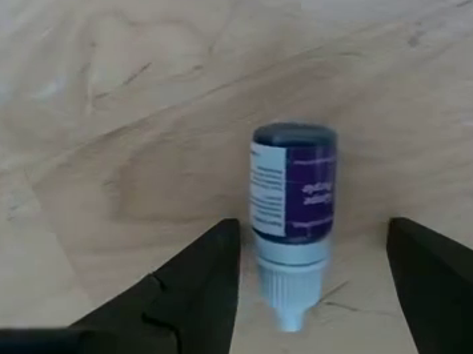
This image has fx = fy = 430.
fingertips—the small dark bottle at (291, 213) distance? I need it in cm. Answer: 1.5 cm
